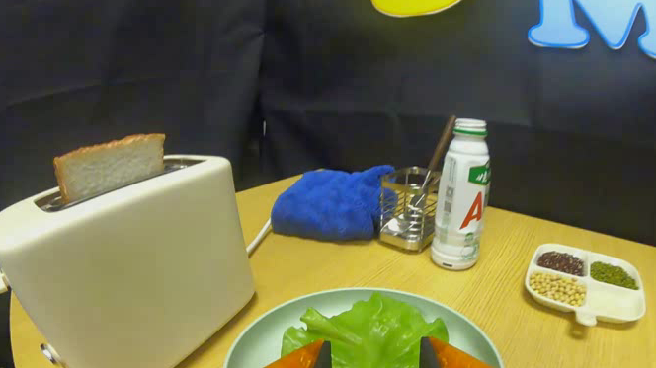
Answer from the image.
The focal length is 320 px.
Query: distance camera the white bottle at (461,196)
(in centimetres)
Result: 33.7 centimetres.
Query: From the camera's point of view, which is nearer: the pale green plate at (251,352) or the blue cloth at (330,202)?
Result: The pale green plate.
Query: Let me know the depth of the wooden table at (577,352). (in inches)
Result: 6.9 inches.
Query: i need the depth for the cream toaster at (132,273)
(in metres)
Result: 0.177 metres.
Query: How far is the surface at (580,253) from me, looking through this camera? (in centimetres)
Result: 32.5 centimetres.
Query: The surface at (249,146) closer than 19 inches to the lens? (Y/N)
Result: N.
